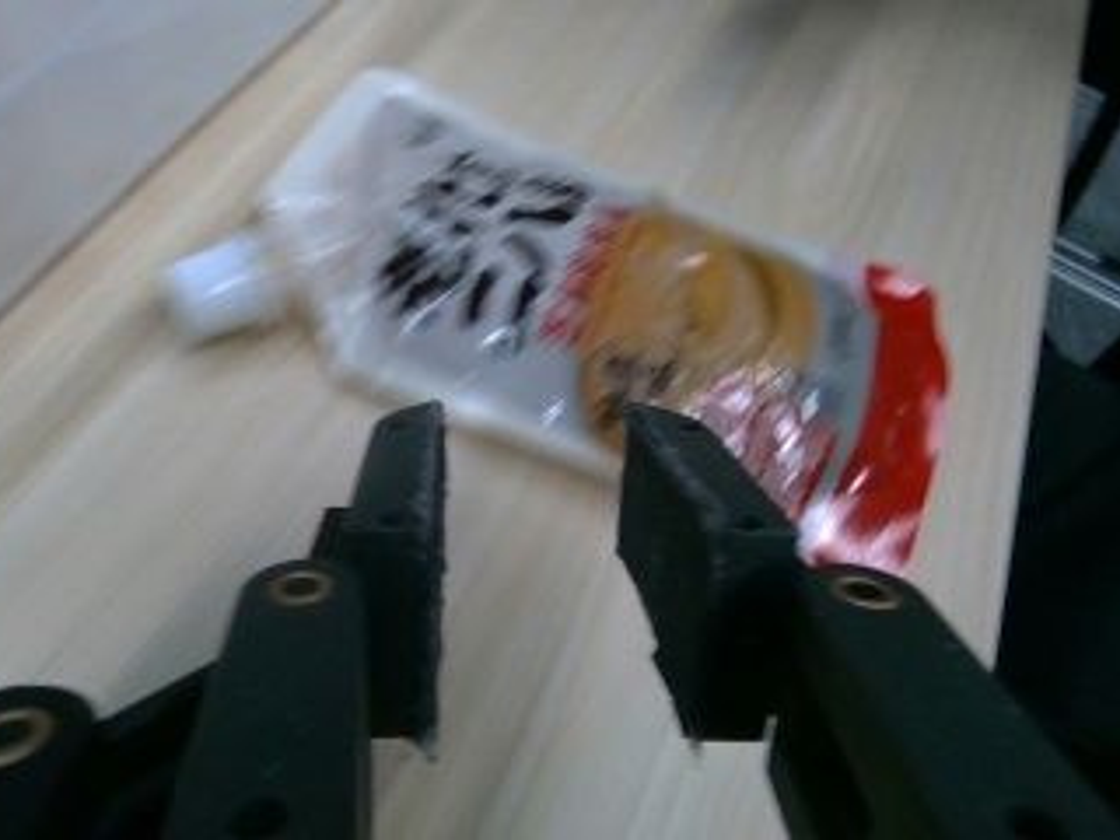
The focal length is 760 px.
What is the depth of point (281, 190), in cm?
17.6
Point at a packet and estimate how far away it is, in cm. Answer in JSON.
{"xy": [533, 295], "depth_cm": 16.3}
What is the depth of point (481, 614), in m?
0.149
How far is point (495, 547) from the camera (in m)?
0.156
